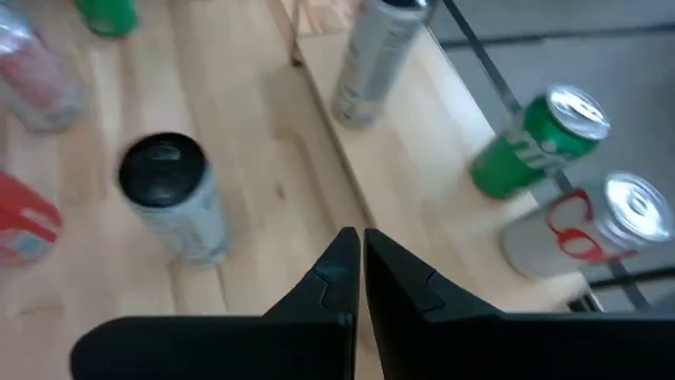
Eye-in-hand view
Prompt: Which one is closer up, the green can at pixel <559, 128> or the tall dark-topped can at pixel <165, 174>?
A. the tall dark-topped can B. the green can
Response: A. the tall dark-topped can

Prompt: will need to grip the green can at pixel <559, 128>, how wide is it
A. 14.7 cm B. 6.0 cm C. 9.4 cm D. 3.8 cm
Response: B. 6.0 cm

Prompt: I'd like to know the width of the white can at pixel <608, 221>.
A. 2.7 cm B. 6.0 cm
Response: B. 6.0 cm

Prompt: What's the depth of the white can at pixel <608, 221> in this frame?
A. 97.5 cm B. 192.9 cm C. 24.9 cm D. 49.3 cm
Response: C. 24.9 cm

